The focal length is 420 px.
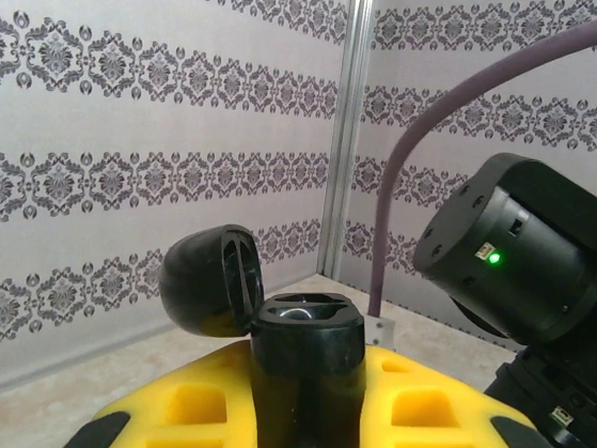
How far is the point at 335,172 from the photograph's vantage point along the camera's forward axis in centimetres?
84.1

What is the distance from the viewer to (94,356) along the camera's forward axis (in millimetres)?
536

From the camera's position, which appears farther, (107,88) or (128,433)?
(107,88)

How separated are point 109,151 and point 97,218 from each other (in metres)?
0.08

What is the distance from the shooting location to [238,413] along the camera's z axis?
63 millimetres

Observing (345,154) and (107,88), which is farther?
(345,154)

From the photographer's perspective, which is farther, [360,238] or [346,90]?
[360,238]

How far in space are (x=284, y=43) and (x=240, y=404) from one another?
68.1 cm

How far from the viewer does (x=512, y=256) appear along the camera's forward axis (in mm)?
163

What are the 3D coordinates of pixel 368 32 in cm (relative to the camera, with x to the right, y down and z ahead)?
(13.1, -35.5, 76.9)

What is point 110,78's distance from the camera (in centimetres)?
47.5

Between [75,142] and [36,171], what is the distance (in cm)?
5.0

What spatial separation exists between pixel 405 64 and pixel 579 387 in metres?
0.67

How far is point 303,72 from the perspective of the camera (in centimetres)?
71.7

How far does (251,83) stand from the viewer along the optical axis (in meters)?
0.64

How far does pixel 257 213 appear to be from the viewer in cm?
71.9

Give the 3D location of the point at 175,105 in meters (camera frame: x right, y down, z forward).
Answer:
(-0.160, -0.155, 0.548)

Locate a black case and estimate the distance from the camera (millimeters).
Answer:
[308, 374], 66 millimeters
